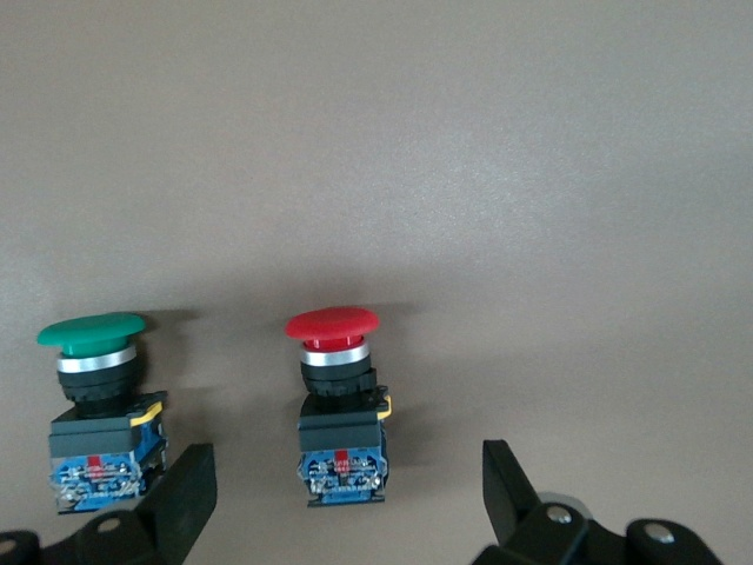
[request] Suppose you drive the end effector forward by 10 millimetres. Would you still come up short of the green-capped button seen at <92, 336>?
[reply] Yes.
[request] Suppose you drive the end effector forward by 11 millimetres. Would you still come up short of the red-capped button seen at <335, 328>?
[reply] Yes.
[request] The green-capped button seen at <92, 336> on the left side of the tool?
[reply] Yes.
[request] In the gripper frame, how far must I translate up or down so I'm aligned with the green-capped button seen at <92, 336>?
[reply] Up: 37 millimetres.
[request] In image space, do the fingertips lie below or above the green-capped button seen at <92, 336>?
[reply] Below.
